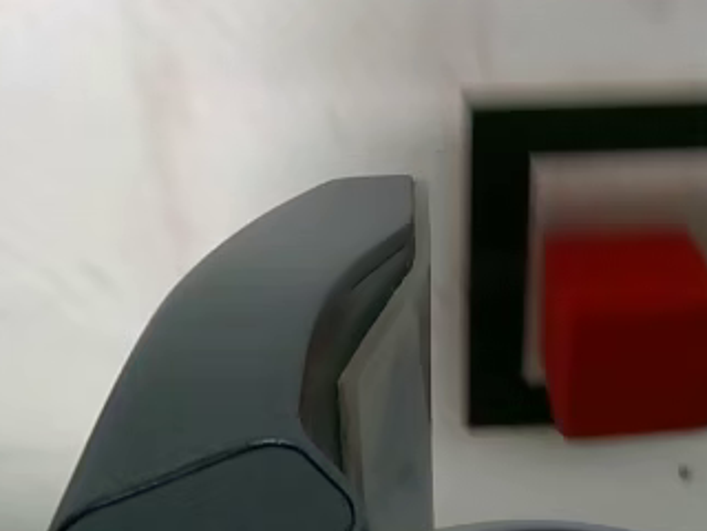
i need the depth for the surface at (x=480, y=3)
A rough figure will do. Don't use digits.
twenty-one centimetres

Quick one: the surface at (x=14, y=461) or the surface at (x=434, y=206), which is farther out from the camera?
the surface at (x=14, y=461)

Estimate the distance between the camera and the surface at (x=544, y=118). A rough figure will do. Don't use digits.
twenty-two centimetres

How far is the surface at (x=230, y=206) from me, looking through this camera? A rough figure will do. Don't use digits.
twenty-three centimetres

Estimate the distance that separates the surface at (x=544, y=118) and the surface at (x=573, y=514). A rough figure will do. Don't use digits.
fourteen centimetres

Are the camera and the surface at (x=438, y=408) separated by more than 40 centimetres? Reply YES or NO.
NO

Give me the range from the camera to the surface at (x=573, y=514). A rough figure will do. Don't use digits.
twenty-eight centimetres

